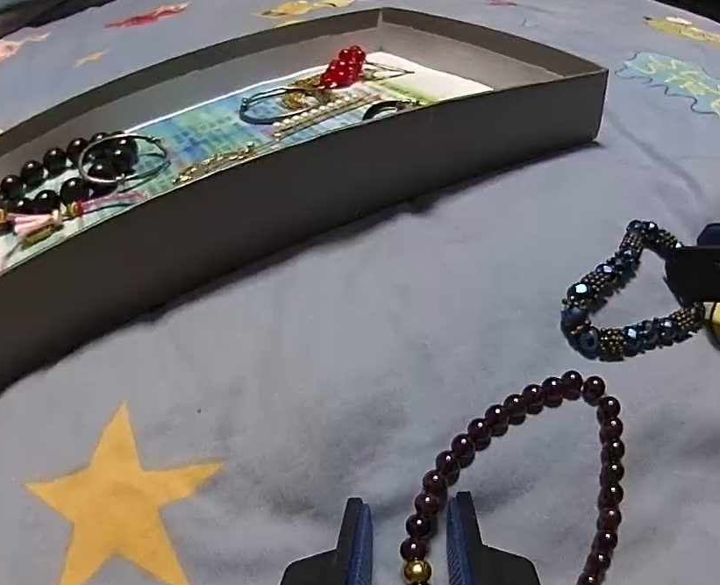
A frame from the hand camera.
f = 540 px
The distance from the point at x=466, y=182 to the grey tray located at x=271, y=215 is 7.8 cm.
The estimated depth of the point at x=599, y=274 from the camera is 15.5 cm.
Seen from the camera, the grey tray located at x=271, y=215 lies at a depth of 16.7 cm.
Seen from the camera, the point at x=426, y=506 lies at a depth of 11.1 cm.
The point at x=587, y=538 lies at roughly 10.6 cm from the camera.
